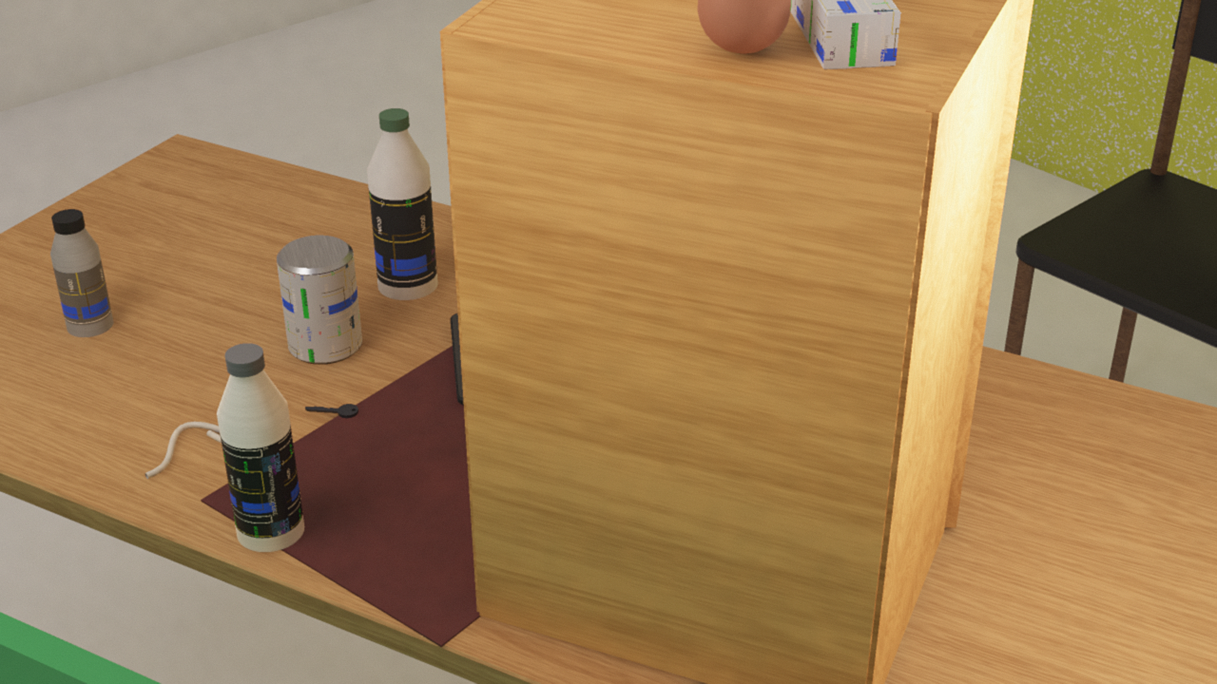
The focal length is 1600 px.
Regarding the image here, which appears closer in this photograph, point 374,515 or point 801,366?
point 801,366

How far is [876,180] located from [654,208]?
148 millimetres

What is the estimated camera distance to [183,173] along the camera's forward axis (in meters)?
1.943

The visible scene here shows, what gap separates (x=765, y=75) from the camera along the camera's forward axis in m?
0.957

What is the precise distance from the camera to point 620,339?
1.080 m

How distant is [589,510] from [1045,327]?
7.391ft

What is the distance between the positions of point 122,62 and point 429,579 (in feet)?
10.957

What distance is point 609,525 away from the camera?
117.1 cm

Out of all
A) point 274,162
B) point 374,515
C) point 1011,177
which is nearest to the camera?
point 374,515

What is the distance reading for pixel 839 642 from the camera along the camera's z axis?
3.740 ft

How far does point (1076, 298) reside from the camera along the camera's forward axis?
332.6 centimetres

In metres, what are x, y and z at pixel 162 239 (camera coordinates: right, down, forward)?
(-0.503, -0.115, 1.804)

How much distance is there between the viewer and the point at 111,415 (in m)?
1.516

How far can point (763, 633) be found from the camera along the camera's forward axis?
1.164 m

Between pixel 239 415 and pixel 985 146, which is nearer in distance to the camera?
pixel 985 146

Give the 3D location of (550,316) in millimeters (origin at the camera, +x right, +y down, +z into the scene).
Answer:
(-39, -17, 1094)

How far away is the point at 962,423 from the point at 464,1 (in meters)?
3.704

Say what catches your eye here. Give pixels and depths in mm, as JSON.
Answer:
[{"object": "bottle", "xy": [401, 212], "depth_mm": 1635}]
